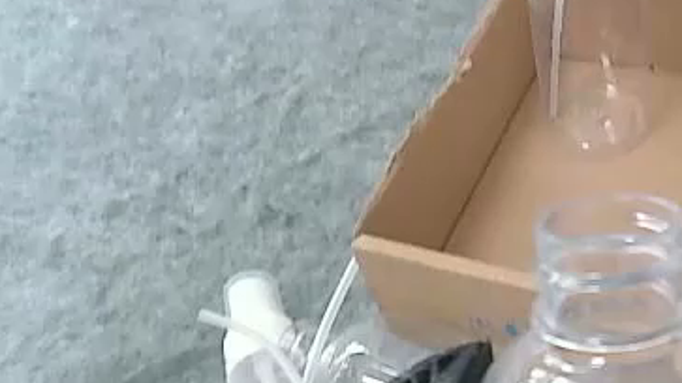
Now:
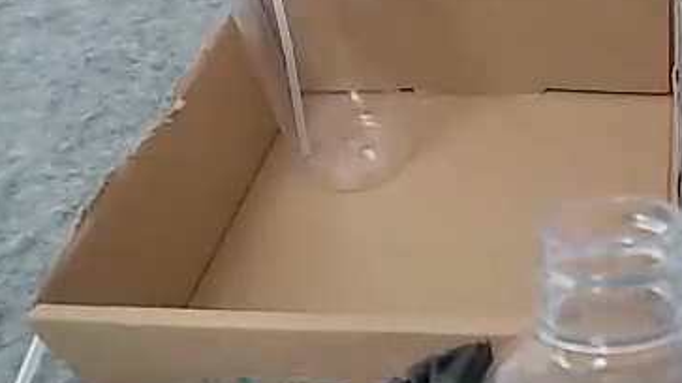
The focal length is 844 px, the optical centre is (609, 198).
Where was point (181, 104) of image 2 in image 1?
[468, 64]
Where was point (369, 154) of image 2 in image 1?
[607, 125]
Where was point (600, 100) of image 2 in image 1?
out of view
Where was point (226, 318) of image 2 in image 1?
[513, 276]
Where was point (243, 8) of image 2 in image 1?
out of view
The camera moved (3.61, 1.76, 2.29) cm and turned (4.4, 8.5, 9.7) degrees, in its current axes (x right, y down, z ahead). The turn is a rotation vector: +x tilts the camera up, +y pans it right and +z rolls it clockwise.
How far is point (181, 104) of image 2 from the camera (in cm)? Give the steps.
Match in image 1: (468, 64)
Lens distortion: small
Without the rotation = (468, 64) rotated by (-4.4, -8.5, -9.7) degrees = (321, 163)
Parallax in x = 321 - 181 = 140 px
Pixels from centre = 321 - 609 = -288 px
Depth = (focal length * move right - pixels from centre * move ahead) / parallax = (844 * 3.61 - (-288) * 2.29) / 140 = (3046.84 - (-659.52)) / 140 = 3706.36 / 140 = 26.5 cm
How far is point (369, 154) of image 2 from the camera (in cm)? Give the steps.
Match in image 1: (607, 125)
Lens distortion: small
Without the rotation = (607, 125) rotated by (-4.4, -8.5, -9.7) degrees = (475, 201)
Parallax in x = 475 - 369 = 106 px
Pixels from centre = 475 - 609 = -134 px
Depth = (focal length * move right - pixels from centre * move ahead) / parallax = (844 * 3.61 - (-134) * 2.29) / 106 = (3046.84 - (-306.86)) / 106 = 3353.7 / 106 = 31.6 cm
